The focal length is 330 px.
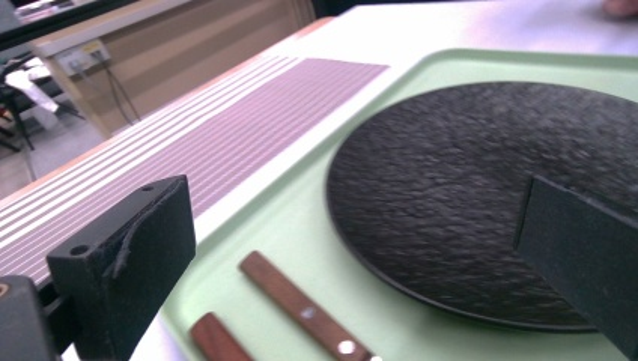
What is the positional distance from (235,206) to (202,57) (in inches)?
62.25

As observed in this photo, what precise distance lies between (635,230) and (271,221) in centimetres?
20.4

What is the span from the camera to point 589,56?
0.288 metres

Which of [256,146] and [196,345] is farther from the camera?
[256,146]

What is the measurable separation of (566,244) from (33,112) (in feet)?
12.475

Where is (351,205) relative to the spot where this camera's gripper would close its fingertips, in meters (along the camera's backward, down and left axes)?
(-0.094, 0.014, -0.011)

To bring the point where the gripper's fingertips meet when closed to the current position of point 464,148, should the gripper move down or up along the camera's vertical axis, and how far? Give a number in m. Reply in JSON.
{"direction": "up", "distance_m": 0.026}

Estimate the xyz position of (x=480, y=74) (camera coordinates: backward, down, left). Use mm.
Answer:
(-331, -108, -165)

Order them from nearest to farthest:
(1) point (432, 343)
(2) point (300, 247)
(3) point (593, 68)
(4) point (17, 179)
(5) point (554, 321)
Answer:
(5) point (554, 321) → (1) point (432, 343) → (2) point (300, 247) → (3) point (593, 68) → (4) point (17, 179)

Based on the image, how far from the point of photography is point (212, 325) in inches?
6.83

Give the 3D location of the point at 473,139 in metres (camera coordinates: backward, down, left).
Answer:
(-0.241, -0.031, -0.115)

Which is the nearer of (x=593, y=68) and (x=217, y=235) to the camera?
(x=217, y=235)

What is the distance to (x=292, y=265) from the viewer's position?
0.677 ft

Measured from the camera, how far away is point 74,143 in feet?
7.921

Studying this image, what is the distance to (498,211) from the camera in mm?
190

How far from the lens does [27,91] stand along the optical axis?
8.246 feet

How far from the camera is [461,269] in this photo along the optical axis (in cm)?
15.9

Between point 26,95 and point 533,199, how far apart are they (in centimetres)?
371.5

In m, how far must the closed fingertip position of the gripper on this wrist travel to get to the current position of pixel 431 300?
0.072

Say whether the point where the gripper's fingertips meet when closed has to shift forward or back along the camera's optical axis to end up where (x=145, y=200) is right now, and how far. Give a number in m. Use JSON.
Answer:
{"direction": "back", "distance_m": 0.035}

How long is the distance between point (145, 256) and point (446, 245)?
0.149m

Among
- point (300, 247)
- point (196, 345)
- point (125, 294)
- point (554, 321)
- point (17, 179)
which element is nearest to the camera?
point (125, 294)

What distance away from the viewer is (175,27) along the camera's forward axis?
4.898ft

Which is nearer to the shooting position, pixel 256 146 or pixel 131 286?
pixel 131 286

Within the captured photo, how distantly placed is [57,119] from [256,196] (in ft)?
11.843

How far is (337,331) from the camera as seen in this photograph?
0.533ft

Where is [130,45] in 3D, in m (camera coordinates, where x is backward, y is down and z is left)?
(-1.387, -0.577, 0.807)
